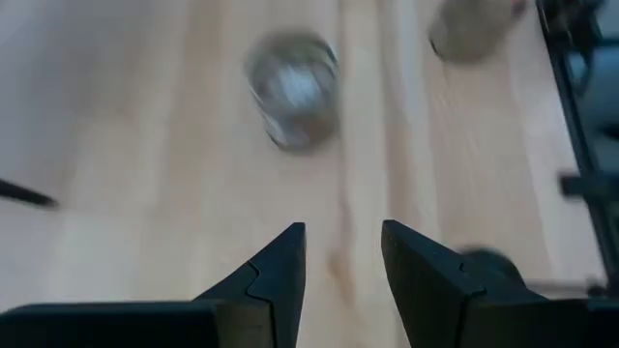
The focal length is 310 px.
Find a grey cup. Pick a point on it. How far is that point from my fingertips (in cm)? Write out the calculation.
Where the fingertips would meet: pixel (341, 232), depth ≈ 11.0 cm
Grey cup: pixel (293, 89), depth ≈ 25.0 cm
Forward = object depth - fingertip depth = 25.0 - 11.0 = 14.0 cm
Right of the fingertips ≈ -2.5 cm
Down from the fingertips ≈ -8.9 cm
Straight-line distance = √(forward² + right² + down²) = √(14.0² + (-2.5)² + (-8.9)²) = 16.8 cm
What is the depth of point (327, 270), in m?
0.284
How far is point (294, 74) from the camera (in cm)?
25.3
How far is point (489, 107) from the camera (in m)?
0.326
